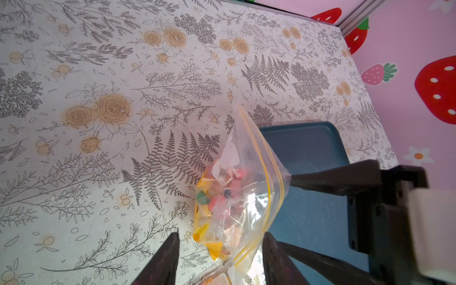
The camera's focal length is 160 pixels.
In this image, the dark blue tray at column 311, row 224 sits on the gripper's right.
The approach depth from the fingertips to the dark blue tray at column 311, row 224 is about 5.6 in.
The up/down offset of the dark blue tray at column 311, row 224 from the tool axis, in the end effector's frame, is 6.6 in down.
